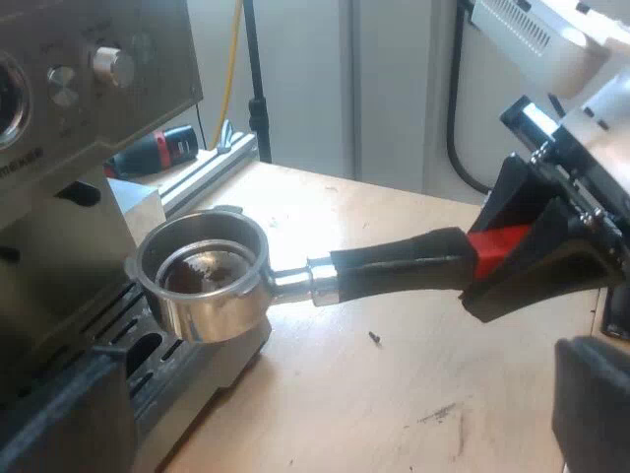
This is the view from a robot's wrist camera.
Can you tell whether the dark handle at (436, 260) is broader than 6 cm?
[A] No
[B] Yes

A

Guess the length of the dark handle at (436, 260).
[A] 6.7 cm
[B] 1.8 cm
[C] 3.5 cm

A

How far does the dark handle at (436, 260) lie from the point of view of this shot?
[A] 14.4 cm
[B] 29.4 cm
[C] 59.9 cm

B

